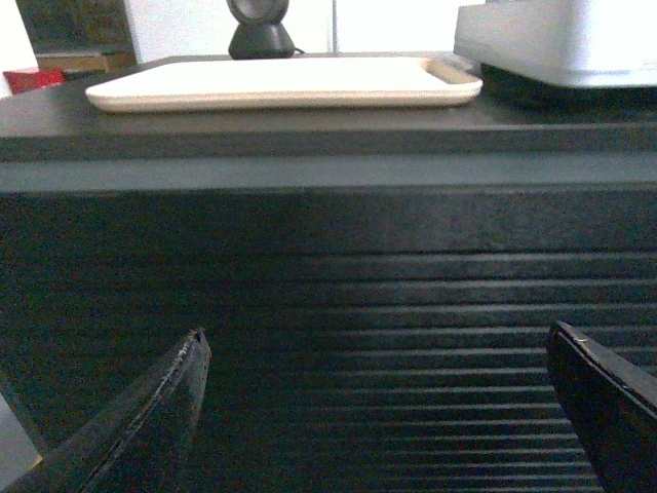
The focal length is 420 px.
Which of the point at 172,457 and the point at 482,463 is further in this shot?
the point at 482,463

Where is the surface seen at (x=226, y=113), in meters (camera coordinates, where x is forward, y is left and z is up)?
(0.303, 0.082, 0.104)

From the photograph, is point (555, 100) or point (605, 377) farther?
point (555, 100)

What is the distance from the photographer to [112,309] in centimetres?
32.2

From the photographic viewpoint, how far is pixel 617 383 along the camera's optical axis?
75mm

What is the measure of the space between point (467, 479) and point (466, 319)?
22.1cm

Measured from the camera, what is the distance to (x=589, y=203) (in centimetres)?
27.7

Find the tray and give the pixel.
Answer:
(278,83)

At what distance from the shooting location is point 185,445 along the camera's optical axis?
88 millimetres

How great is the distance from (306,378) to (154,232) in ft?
0.553

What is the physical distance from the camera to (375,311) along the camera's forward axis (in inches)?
12.35

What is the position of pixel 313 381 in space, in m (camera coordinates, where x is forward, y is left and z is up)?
(0.351, 0.021, -0.109)

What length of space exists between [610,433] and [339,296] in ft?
0.787

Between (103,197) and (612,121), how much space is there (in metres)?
0.331

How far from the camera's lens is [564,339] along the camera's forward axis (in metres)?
0.091

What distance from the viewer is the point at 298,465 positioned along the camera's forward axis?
0.419 metres

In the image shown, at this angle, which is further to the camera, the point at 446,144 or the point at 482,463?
the point at 482,463

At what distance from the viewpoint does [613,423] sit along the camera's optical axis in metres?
0.077
